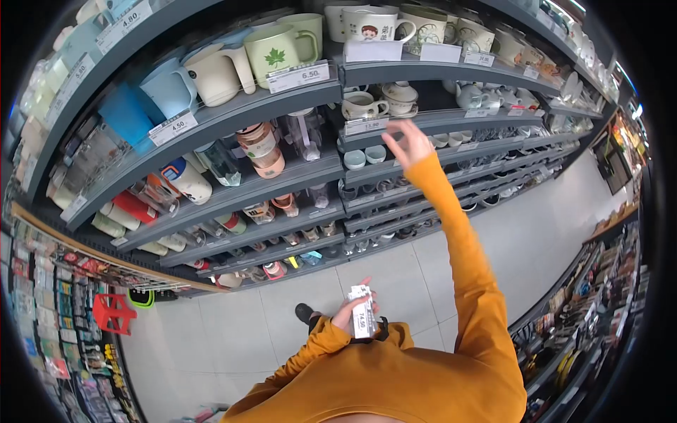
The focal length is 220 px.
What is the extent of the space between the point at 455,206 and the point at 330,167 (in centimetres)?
31.7

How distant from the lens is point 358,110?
1.377 ft

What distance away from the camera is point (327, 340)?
0.397 m

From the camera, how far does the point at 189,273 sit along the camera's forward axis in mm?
1009

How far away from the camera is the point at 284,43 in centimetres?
24.1

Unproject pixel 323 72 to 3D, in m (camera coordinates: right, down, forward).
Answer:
(-0.005, -0.231, 0.294)

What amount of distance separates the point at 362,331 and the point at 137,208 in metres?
0.761

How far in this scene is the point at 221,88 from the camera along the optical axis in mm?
289

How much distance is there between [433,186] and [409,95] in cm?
24.4

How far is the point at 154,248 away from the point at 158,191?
0.366 m

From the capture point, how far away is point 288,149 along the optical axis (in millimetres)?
578

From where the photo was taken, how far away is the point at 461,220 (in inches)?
12.47

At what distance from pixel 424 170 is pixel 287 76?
0.887 feet

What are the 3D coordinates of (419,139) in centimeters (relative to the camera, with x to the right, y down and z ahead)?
(15.8, -12.9, 32.7)

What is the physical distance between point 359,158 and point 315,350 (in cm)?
51.6

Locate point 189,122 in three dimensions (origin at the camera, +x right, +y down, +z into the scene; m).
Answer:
(-0.233, -0.158, 0.289)

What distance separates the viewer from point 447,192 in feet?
1.061

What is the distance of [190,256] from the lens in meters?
0.821
